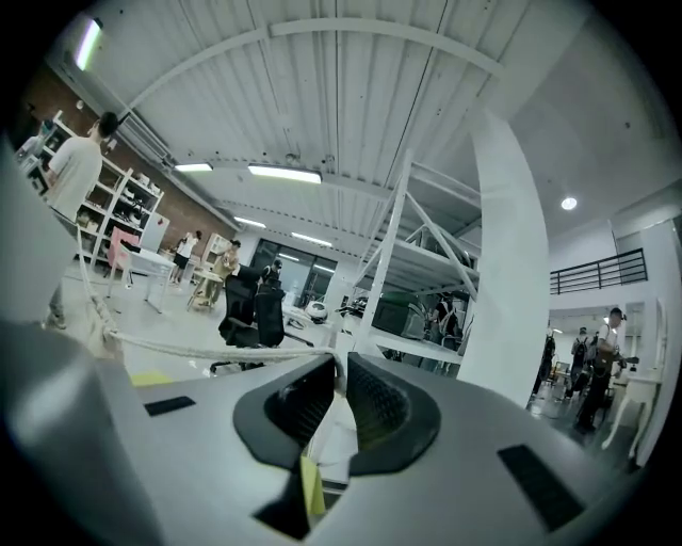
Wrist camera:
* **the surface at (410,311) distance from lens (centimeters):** 81
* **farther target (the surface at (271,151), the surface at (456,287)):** surface at (271,151)
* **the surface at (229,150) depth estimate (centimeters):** 208
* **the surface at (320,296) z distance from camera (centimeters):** 489
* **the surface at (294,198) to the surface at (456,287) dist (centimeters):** 349
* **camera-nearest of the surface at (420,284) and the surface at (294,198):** surface at (420,284)
